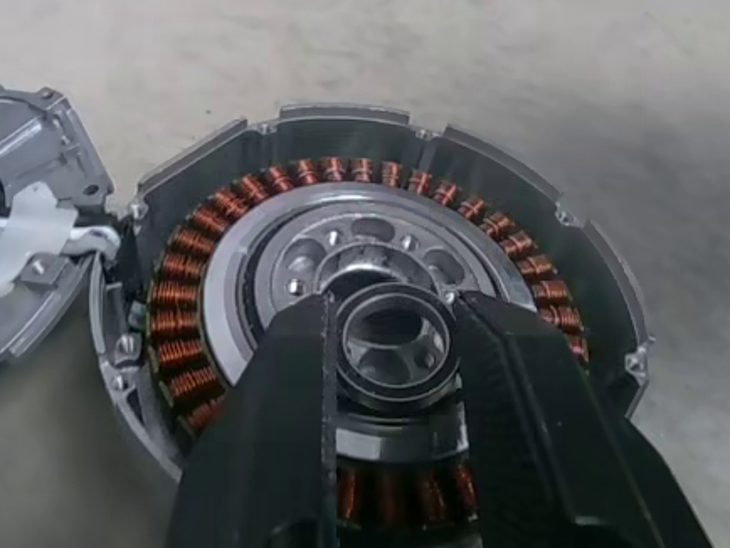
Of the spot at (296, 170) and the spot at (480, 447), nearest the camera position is the spot at (480, 447).
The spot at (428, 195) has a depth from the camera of 13.9cm.
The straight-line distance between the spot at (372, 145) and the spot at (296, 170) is 1.8cm.
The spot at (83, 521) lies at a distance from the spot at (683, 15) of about 26.5cm.
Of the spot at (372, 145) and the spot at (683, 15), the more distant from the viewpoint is the spot at (683, 15).
